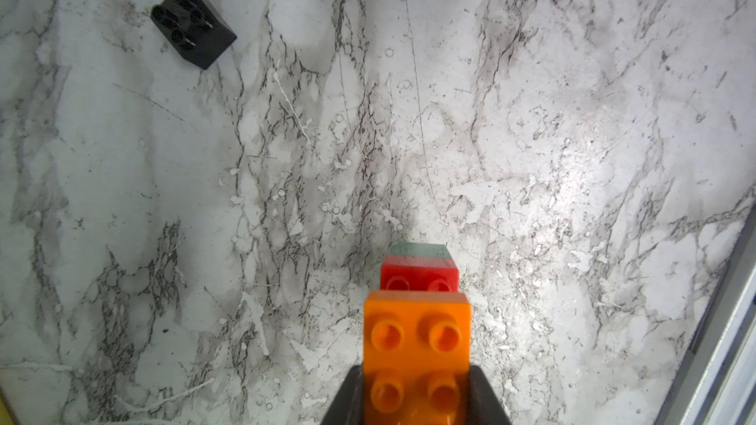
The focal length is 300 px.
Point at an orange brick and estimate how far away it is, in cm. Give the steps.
Location: (416, 345)
Endpoints: (365, 380), (467, 382)
Size in the image = √((467 − 365)² + (382 − 380)²) = 102 px
Actual size ≈ 2.8 cm
Depth = focal length × actual size / size in the image = 300 × 2.8 / 102 = 8.2 cm
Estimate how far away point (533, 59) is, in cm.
19.2
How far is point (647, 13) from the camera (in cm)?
19.1
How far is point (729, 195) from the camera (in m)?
0.204
